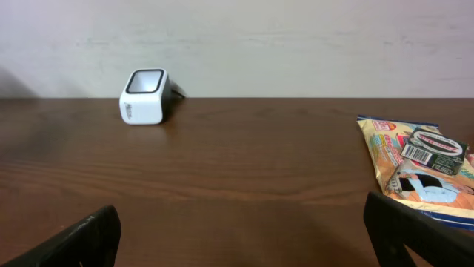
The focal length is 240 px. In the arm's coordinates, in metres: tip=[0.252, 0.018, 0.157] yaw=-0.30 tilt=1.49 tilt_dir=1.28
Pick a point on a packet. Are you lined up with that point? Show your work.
Packet: at (428, 189)
Going straight down, the gripper lands: below the picture
Offset right in the picture ≈ 0.226 m
Offset up in the picture ≈ 0.150 m
Picture right, in the arm's axes = (cos(yaw), sin(yaw)) = (cos(-0.30), sin(-0.30)) = (0.955, -0.296)
Picture up, in the arm's axes = (-sin(yaw), cos(yaw)) = (0.296, 0.955)
Move = offset right × picture right + offset up × picture up = 0.226 × (0.955, -0.296) + 0.150 × (0.296, 0.955) = (0.260, 0.076) m
Goal = tip + move = (0.252, 0.018) + (0.260, 0.076) = (0.512, 0.094) m
Length of the move = √(0.260² + 0.076²) = 0.271 m
Lined up (within 0.02 m)? 0.271 ≥ 0.02, so no
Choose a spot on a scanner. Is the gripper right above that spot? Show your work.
Scanner: at (146, 97)
Going straight down, the gripper lands: below the picture
Offset right in the picture ≈ -0.186 m
Offset up in the picture ≈ 0.391 m
Picture right, in the arm's axes = (cos(yaw), sin(yaw)) = (cos(-0.30), sin(-0.30)) = (0.955, -0.296)
Picture up, in the arm's axes = (-sin(yaw), cos(yaw)) = (0.296, 0.955)
Move = offset right × picture right + offset up × picture up = -0.186 × (0.955, -0.296) + 0.391 × (0.296, 0.955) = (-0.062, 0.428) m
Goal = tip + move = (0.252, 0.018) + (-0.062, 0.428) = (0.190, 0.446) m
Length of the move = √((-0.062)² + 0.428²) = 0.432 m
Lined up (within 0.02 m)? 0.432 ≥ 0.02, so no
